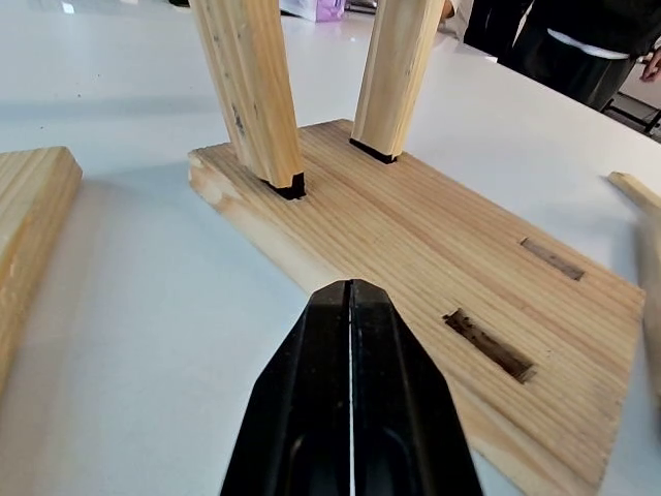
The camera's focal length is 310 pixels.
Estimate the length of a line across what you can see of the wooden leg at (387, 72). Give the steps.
True size ≈ 3.5 cm
Edge pixels: (366, 67), (420, 82)
Apparent size = √((420 - 366)² + (82 - 67)²) = 56 px
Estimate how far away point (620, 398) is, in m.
0.120
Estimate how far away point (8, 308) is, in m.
0.111
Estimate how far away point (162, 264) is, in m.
0.151
